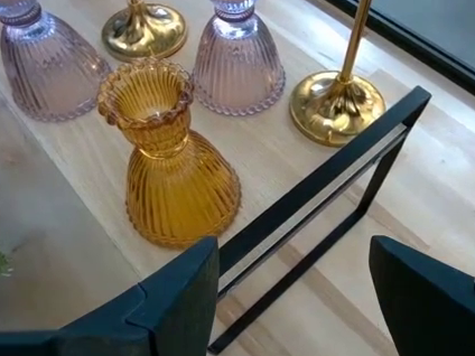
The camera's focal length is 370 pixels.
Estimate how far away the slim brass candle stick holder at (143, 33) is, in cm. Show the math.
Physical span ≈ 6.1 cm
Opposite edges: (110, 19), (179, 48)
Apparent span = √((179 − 110)² + (48 − 19)²) = 75 px
Depth = focal length × physical span ÷ apparent span = 370 × 6.1 ÷ 75 = 30.1 cm
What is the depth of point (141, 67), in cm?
15.3
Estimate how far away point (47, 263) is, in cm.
35.1
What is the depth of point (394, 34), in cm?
50.5
